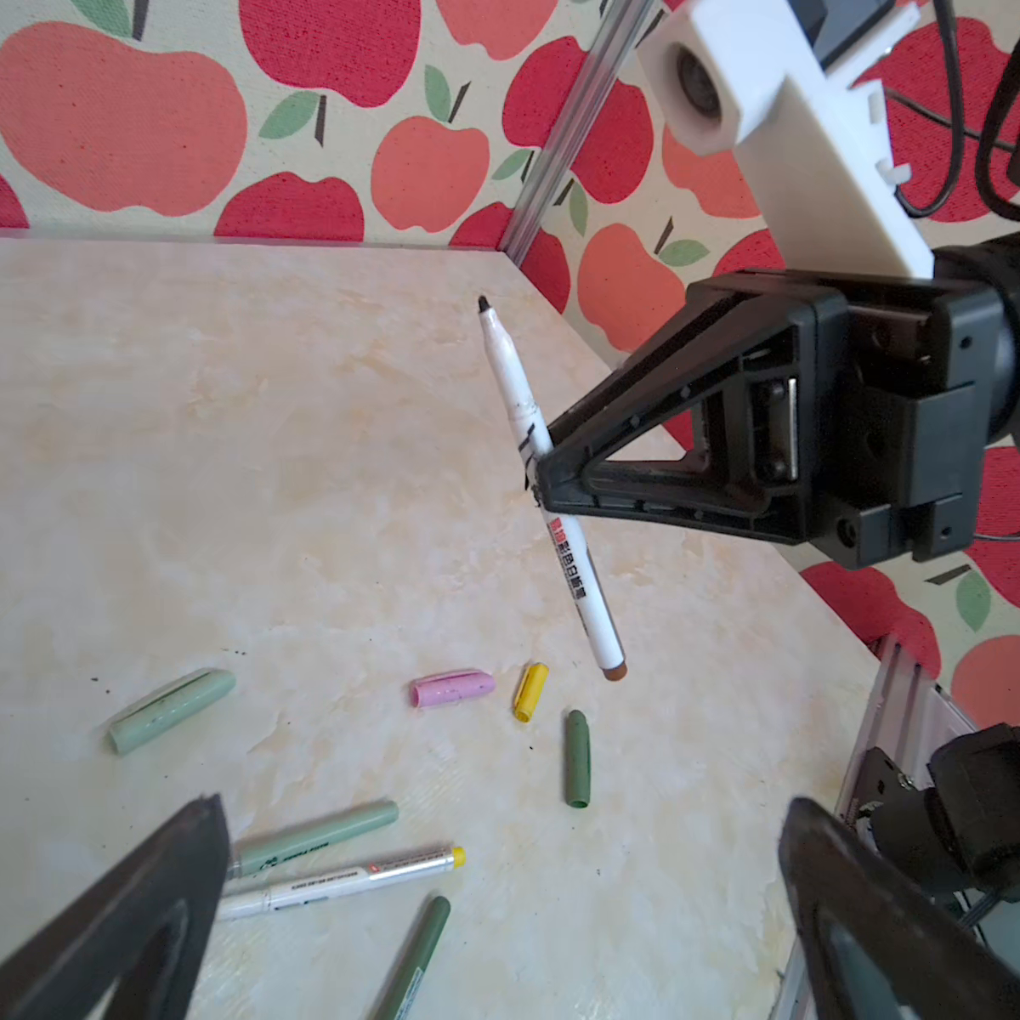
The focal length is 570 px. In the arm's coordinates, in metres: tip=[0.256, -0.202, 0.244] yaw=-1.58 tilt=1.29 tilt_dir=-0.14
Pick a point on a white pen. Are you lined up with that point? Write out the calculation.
White pen: at (527, 419)
Where the gripper would land, going straight down: (258, 1010)
Offset right in the picture ~ 0.008 m
Offset up in the picture ~ 0.102 m
Picture right, in the arm's axes = (cos(yaw), sin(yaw)) = (cos(-1.58), sin(-1.58)) = (-0.009, -1.000)
Picture up, in the arm's axes = (-sin(yaw), cos(yaw)) = (1.000, -0.009)
Move = offset right * picture right + offset up * picture up = 0.008 * (-0.009, -1.000) + 0.102 * (1.000, -0.009) = (0.102, -0.009) m
Target = tip + move = (0.256, -0.202) + (0.102, -0.009) = (0.358, -0.211) m
Distance to move = sqrt(0.102**2 + (-0.009)**2) = 0.102 m
Lined up (within 0.02 m)? 0.102 >= 0.02, so no
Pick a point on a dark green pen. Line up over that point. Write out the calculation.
Dark green pen: at (414, 961)
Where the gripper would land, going straight down: (258, 1010)
Offset right in the picture ~ 0.066 m
Offset up in the picture ~ 0.019 m
Picture right, in the arm's axes = (cos(yaw), sin(yaw)) = (cos(-1.58), sin(-1.58)) = (-0.009, -1.000)
Picture up, in the arm's axes = (-sin(yaw), cos(yaw)) = (1.000, -0.009)
Move = offset right * picture right + offset up * picture up = 0.066 * (-0.009, -1.000) + 0.019 * (1.000, -0.009) = (0.018, -0.066) m
Target = tip + move = (0.256, -0.202) + (0.018, -0.066) = (0.274, -0.268) m
Distance to move = sqrt(0.018**2 + (-0.066)**2) = 0.068 m
Lined up to begin with (within 0.02 m)? 0.068 >= 0.02, so no
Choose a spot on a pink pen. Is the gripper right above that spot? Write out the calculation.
Pink pen: at (442, 688)
Where the gripper would land, going straight down: (258, 1010)
Offset right in the picture ~ 0.069 m
Offset up in the picture ~ 0.148 m
Picture right, in the arm's axes = (cos(yaw), sin(yaw)) = (cos(-1.58), sin(-1.58)) = (-0.009, -1.000)
Picture up, in the arm's axes = (-sin(yaw), cos(yaw)) = (1.000, -0.009)
Move = offset right * picture right + offset up * picture up = 0.069 * (-0.009, -1.000) + 0.148 * (1.000, -0.009) = (0.147, -0.070) m
Target = tip + move = (0.256, -0.202) + (0.147, -0.070) = (0.403, -0.272) m
Distance to move = sqrt(0.147**2 + (-0.070)**2) = 0.163 m
Lined up (within 0.02 m)? 0.163 >= 0.02, so no
